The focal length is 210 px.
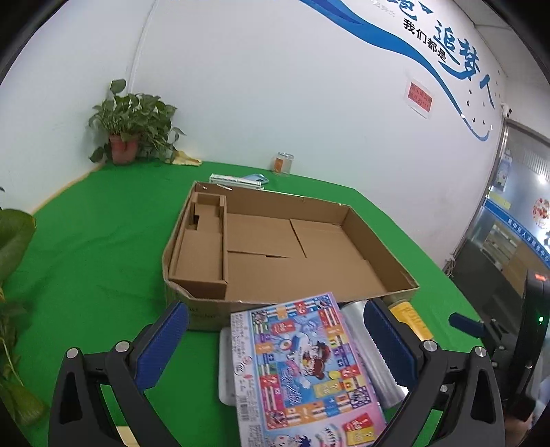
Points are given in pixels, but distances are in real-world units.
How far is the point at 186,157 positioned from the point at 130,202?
0.462 metres

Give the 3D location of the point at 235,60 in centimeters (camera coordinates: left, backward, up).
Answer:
(18.1, -69.6, 79.8)

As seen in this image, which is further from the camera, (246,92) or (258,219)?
(246,92)

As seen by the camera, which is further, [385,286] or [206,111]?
[206,111]

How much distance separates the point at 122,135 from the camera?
59.1 cm

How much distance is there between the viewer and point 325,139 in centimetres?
100.5

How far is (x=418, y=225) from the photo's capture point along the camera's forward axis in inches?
61.48

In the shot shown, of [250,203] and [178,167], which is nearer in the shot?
[250,203]

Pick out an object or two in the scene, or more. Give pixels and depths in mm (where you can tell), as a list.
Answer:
- silver can [371, 347]
- colourful game box [303, 372]
- open cardboard tray box [375, 240]: 506 mm
- yellow-labelled jar [409, 319]

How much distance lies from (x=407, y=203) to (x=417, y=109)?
0.723 meters

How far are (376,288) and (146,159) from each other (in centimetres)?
105.0

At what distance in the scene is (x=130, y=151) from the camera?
696mm

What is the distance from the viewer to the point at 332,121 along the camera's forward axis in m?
0.953

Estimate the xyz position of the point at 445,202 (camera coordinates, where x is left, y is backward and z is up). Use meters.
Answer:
(-1.607, -1.500, 0.323)

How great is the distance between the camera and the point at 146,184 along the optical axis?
66.9 centimetres

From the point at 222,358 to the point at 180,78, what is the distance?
3.437ft

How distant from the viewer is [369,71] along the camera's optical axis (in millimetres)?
806

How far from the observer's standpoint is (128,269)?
347 mm
